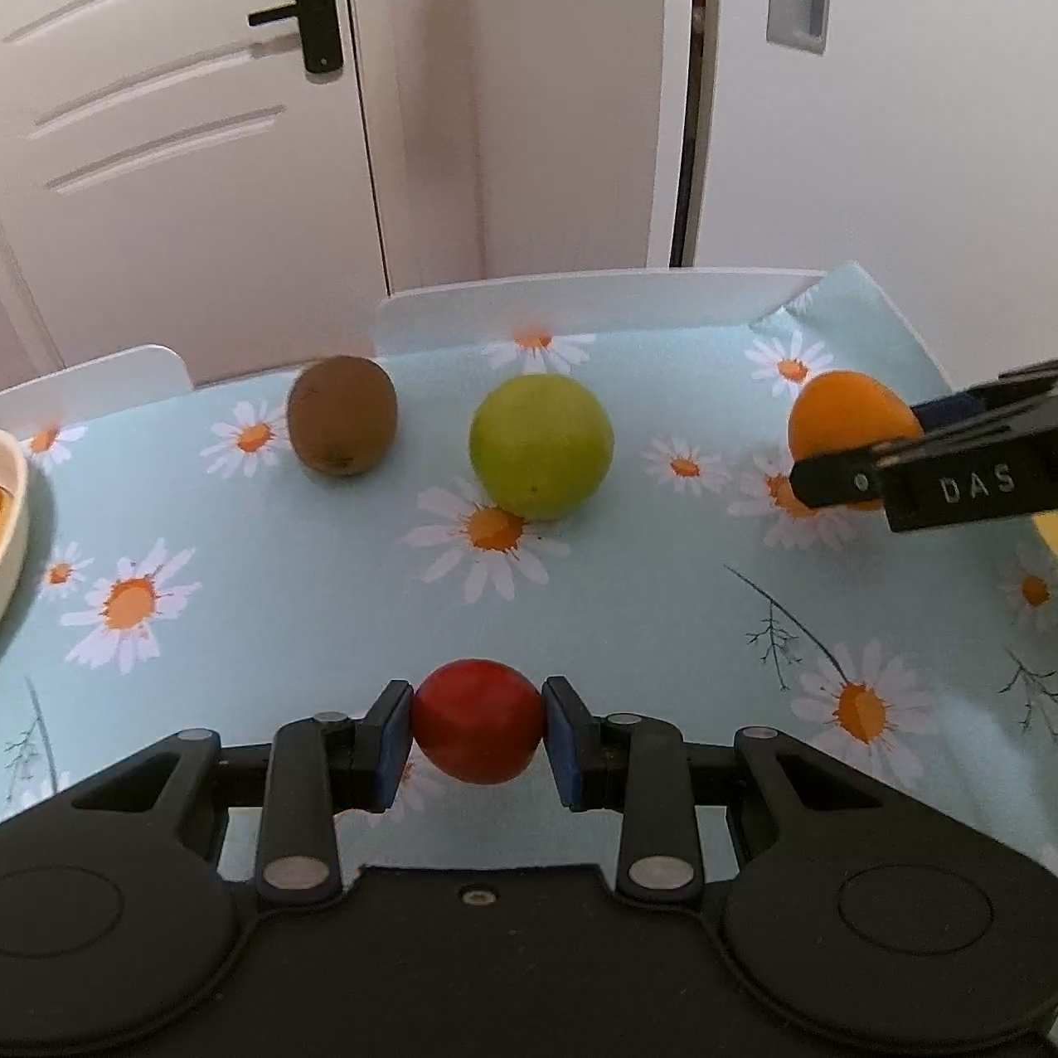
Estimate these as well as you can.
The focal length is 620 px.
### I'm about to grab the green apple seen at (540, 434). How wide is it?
~2.1 inches

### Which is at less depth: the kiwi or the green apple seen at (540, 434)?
the green apple

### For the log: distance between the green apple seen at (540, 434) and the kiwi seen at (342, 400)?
~3.6 inches

